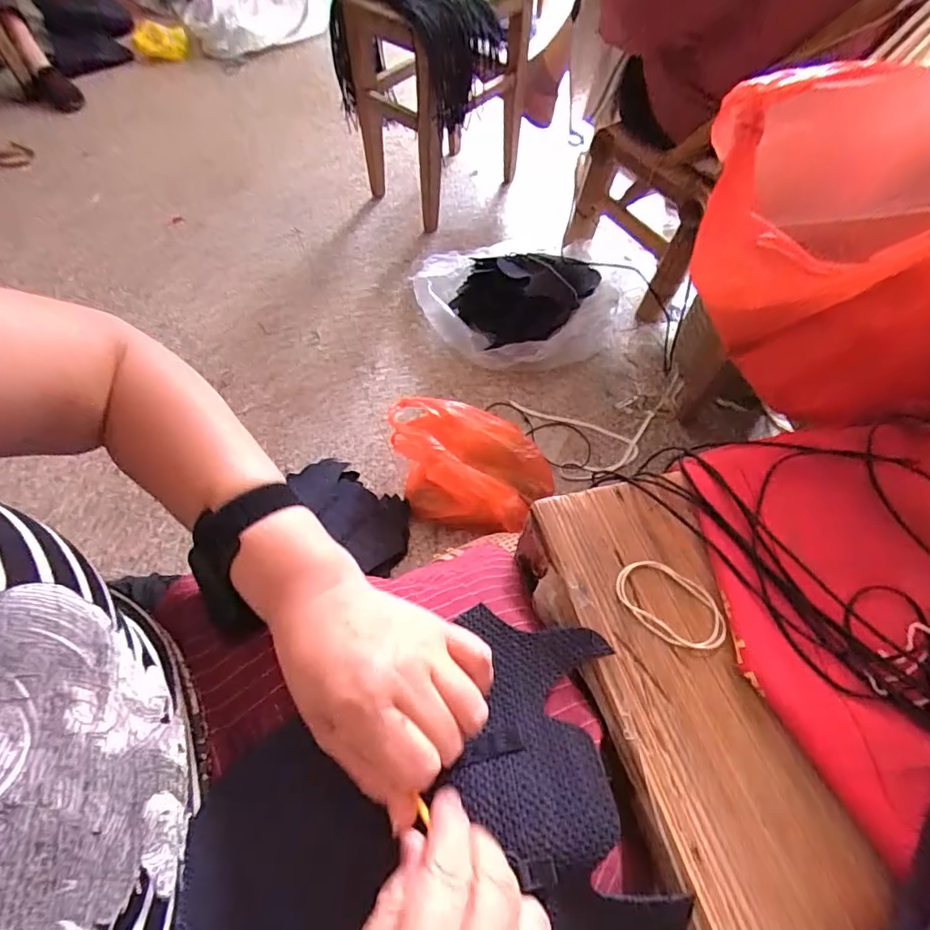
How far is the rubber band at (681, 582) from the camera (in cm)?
34.3
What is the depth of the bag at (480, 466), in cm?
86.2
